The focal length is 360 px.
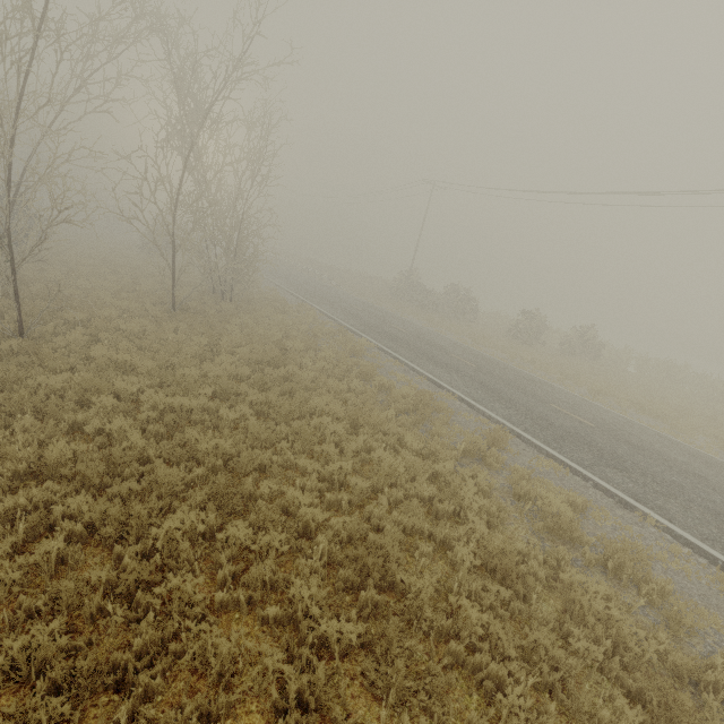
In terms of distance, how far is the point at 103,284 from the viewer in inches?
722

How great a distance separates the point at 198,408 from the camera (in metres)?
9.01

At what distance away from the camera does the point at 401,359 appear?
16.8 metres

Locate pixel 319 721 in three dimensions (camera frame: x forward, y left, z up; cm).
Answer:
(385, 45, -382)

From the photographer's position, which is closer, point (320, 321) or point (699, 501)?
point (699, 501)

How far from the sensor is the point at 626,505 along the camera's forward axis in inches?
344

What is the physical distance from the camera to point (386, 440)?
30.8 feet

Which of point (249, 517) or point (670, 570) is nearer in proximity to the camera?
point (249, 517)

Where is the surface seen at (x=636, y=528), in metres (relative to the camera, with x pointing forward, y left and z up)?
(8.02, -6.07, -3.69)

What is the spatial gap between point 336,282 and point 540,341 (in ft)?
77.6

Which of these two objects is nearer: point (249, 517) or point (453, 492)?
point (249, 517)

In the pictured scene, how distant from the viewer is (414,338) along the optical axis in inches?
829

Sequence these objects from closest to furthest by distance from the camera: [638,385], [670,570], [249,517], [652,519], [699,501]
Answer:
1. [249,517]
2. [670,570]
3. [652,519]
4. [699,501]
5. [638,385]

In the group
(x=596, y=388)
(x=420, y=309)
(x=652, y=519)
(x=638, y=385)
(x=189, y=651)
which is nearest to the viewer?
(x=189, y=651)

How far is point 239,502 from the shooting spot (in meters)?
6.29

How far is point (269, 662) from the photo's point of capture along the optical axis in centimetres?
374

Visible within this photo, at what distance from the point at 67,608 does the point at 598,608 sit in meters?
7.11

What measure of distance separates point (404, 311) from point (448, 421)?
22.2 meters

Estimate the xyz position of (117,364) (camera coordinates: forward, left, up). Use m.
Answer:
(10.29, 6.96, -0.08)

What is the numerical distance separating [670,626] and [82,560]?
343 inches

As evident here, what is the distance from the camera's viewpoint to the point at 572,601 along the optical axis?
579cm

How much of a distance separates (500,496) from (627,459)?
545 cm

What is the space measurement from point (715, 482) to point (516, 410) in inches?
222
